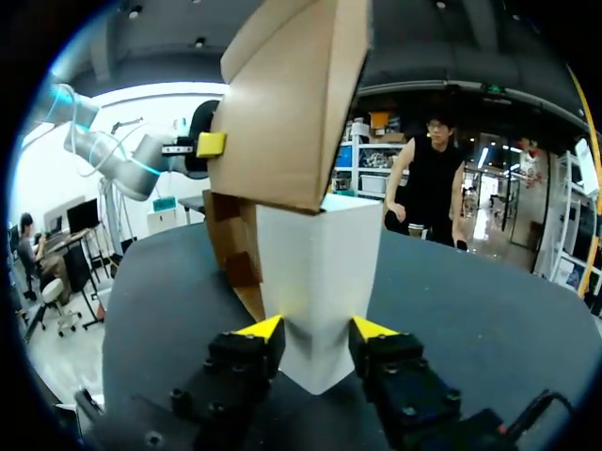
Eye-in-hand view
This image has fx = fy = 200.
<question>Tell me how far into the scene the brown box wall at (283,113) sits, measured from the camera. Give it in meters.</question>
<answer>about 0.078 metres</answer>
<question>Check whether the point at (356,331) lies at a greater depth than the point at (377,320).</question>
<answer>no</answer>
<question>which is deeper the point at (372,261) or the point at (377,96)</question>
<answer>the point at (377,96)</answer>
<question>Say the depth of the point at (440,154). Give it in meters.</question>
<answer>about 1.044 metres</answer>
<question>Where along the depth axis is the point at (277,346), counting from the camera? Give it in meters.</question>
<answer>about 0.098 metres</answer>
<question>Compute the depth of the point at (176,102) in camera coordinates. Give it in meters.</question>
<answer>about 1.905 metres</answer>
